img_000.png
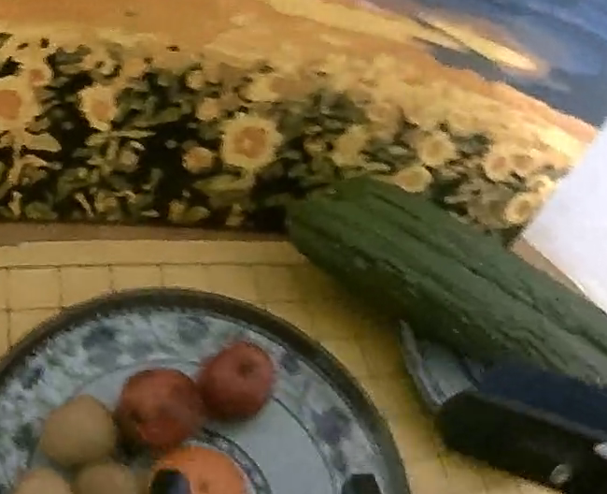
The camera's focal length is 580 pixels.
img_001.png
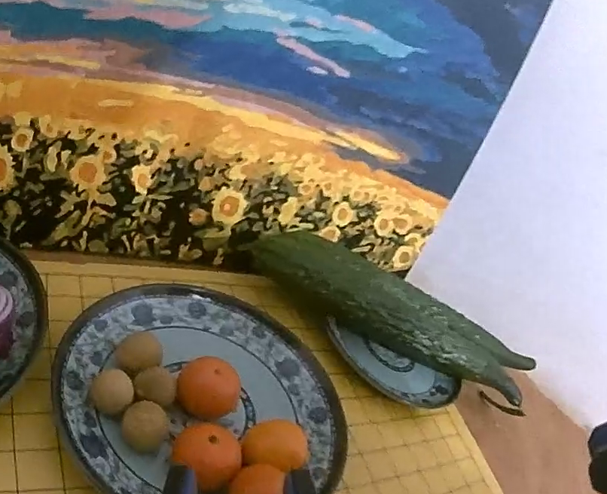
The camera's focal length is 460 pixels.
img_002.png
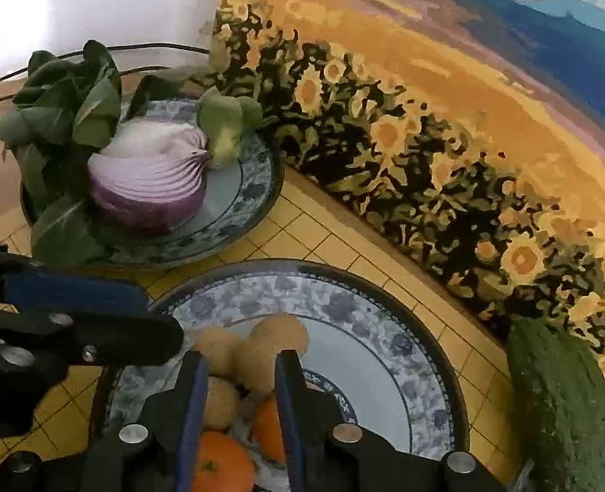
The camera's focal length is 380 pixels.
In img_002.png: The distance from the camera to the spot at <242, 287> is 19 centimetres.
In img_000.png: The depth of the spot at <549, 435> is 14 centimetres.
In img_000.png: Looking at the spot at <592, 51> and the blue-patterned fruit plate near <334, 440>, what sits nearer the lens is the blue-patterned fruit plate near <334, 440>.
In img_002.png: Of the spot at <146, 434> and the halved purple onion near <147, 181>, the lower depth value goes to the spot at <146, 434>.
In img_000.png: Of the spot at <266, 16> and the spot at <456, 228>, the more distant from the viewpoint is the spot at <456, 228>.
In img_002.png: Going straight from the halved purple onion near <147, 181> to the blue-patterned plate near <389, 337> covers 15 centimetres.
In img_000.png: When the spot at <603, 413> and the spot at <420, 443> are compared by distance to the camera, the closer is the spot at <603, 413>.
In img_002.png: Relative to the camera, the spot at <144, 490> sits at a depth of 6 centimetres.
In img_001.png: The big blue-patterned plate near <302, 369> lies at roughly 30 centimetres from the camera.
